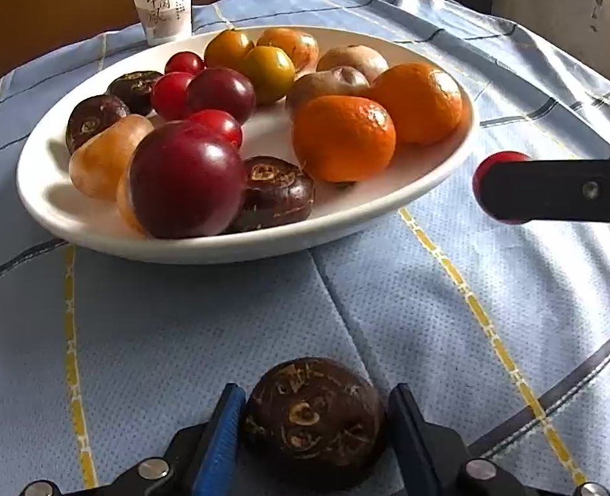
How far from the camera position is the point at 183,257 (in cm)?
12.5

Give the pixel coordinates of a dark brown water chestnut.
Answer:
(315, 421)

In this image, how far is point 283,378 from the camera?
10.7 cm

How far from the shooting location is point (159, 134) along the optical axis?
0.114m

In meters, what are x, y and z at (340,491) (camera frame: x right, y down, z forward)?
(0.011, 0.073, 0.103)

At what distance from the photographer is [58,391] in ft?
0.408

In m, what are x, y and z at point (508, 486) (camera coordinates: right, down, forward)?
(0.041, 0.047, 0.061)

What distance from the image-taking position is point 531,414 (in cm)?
11.6

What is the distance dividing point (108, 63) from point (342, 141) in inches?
14.18

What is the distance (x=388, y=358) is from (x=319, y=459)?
5.3 cm

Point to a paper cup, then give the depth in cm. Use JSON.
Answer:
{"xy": [162, 6], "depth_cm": 35.3}

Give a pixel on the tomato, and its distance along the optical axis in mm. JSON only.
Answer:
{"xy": [500, 163], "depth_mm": 112}

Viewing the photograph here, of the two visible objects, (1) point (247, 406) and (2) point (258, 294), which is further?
(2) point (258, 294)

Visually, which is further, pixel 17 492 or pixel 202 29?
pixel 202 29

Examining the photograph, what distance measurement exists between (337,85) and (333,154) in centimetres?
4.8

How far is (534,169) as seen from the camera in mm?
102

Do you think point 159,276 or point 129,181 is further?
point 159,276

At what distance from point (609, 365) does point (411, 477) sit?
0.113m

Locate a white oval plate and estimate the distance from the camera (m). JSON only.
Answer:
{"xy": [65, 221], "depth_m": 0.134}

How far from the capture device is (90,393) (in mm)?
125

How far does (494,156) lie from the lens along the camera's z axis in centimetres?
12.0
